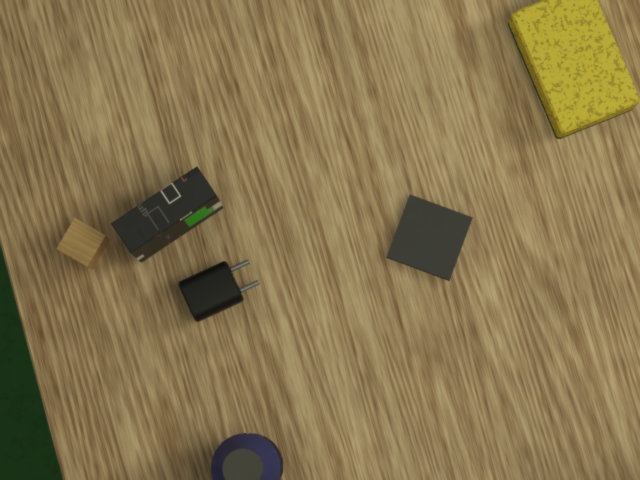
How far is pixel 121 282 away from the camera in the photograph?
56.43 inches

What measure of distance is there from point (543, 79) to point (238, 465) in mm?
407

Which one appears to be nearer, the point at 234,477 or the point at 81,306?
the point at 234,477

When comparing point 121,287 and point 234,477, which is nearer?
point 234,477

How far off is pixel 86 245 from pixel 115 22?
0.645 ft

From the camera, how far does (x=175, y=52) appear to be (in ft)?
4.773

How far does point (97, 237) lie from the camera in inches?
55.43

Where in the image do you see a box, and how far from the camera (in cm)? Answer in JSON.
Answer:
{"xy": [167, 215], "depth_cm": 136.3}

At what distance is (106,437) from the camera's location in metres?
1.419

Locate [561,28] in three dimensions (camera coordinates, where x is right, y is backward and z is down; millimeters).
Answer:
(199, -1418, -174)

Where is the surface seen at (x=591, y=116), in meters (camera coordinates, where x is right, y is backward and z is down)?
(0.222, -1.409, -0.101)

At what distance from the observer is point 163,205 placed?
1.364m

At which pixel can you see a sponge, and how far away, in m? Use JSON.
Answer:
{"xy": [573, 63], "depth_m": 1.414}

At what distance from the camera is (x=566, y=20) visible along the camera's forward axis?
1.418m

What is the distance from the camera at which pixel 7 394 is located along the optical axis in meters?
2.248

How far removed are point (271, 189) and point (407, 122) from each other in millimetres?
127

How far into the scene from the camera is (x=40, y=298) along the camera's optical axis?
1433 mm

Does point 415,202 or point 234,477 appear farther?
point 415,202

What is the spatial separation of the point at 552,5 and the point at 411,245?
0.230 m
